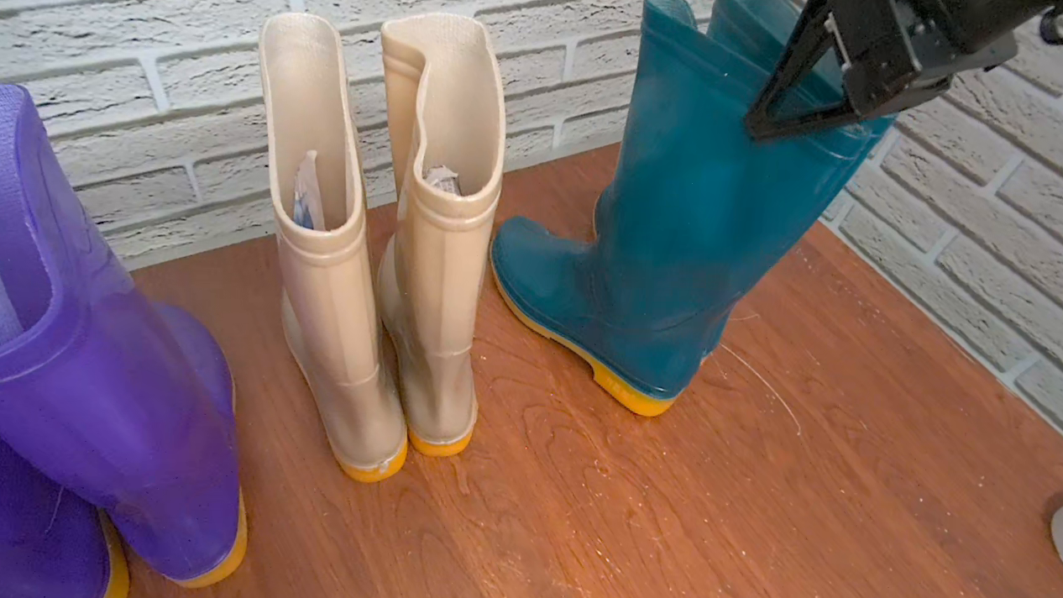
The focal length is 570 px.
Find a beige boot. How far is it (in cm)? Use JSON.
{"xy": [330, 314], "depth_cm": 27.6}
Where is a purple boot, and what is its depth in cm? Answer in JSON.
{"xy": [90, 374], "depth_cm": 21.1}
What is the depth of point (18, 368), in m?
0.186
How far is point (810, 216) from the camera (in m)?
0.347
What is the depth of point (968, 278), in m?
0.643
